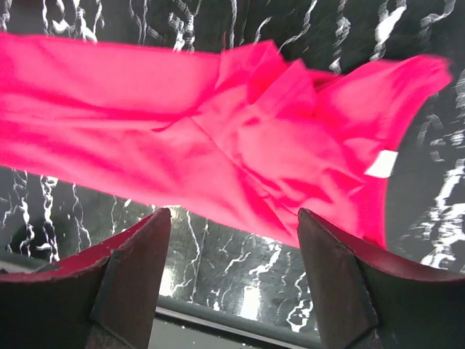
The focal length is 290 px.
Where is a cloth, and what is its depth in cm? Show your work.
Position in the image: (241, 136)
Opposite edges: (210, 219), (225, 50)
Apparent span = √((225 - 210)² + (219 - 50)²) = 170 px
Actual span ≈ 17.0 cm
Distance from the camera = focal length × actual span / apparent span = 290 × 17.0 / 170 = 29.0 cm
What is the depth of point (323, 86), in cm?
25.8
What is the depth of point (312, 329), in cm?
35.9
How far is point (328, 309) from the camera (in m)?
0.101
